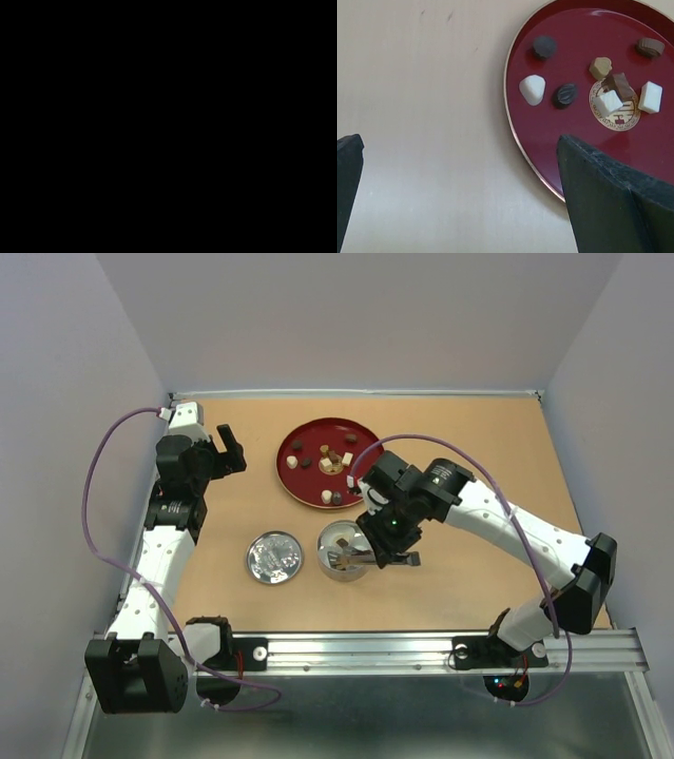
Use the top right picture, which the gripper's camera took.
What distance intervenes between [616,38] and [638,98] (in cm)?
8.6

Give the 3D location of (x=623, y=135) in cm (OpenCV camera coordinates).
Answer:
(14.1, 1.1, 44.4)

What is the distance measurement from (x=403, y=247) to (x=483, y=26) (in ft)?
0.875

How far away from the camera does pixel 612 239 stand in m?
0.099

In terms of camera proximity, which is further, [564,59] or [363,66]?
[564,59]

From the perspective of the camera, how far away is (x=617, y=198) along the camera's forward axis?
0.094m

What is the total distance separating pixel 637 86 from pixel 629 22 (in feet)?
0.314

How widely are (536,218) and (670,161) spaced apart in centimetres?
18.8

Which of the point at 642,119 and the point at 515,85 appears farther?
the point at 642,119

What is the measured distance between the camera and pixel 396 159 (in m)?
0.361

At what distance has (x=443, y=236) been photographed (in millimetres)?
354

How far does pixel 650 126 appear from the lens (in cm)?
45.9

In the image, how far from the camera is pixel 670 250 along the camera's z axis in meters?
0.070

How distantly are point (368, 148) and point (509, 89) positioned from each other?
170mm

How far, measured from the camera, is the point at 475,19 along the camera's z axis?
435 millimetres

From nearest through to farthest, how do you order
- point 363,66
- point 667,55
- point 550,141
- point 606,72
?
point 363,66 < point 550,141 < point 606,72 < point 667,55

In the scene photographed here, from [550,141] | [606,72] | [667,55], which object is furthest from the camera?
[667,55]

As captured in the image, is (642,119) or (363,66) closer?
(363,66)

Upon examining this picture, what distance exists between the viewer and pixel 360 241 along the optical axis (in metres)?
0.331

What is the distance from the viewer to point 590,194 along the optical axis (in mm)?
116

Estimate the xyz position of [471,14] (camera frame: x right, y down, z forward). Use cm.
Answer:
(-4.3, -14.1, 43.6)

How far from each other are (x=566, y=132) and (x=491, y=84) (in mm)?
104

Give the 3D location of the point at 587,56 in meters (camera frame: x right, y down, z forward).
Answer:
(0.105, -0.090, 0.463)
